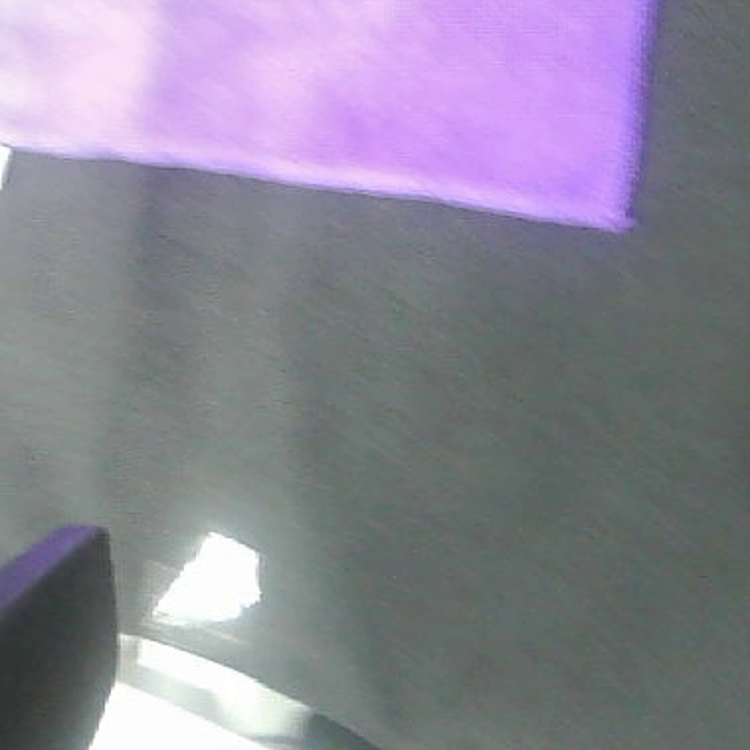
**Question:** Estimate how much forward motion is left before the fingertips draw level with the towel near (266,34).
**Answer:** 26.2 centimetres

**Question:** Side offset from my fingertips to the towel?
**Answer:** left: 5.7 centimetres

